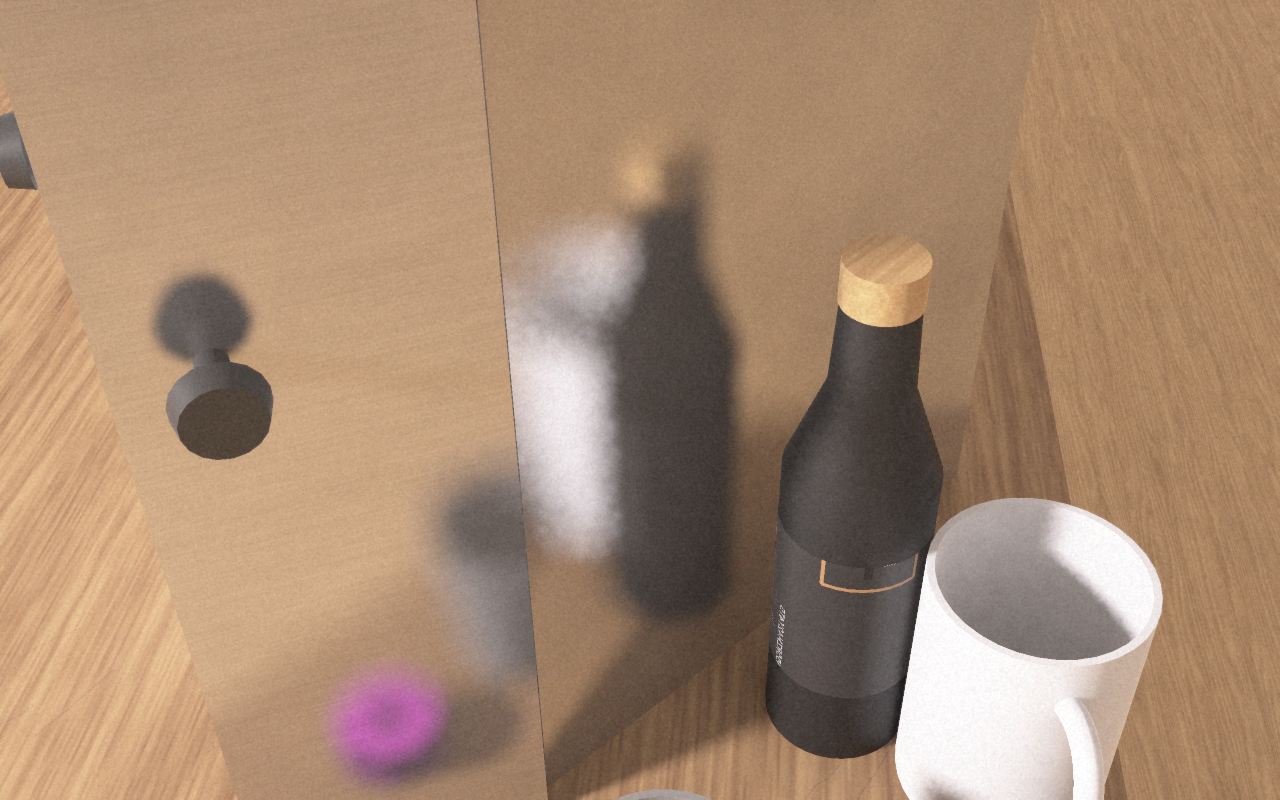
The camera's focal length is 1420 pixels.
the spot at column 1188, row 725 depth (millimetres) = 1362
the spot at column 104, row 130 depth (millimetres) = 344
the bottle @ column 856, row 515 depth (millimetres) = 507
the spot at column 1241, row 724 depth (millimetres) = 1362
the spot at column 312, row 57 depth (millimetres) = 351
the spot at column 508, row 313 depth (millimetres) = 434
